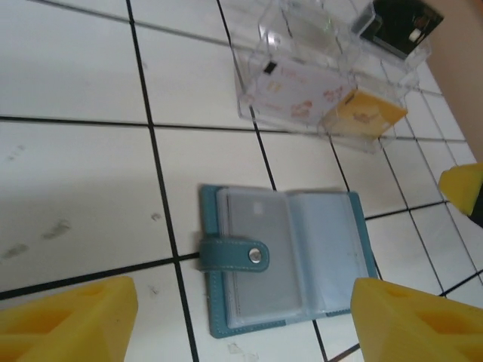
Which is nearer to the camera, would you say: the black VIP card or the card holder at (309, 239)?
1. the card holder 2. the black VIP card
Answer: 1
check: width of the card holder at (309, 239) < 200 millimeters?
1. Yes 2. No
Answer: 1
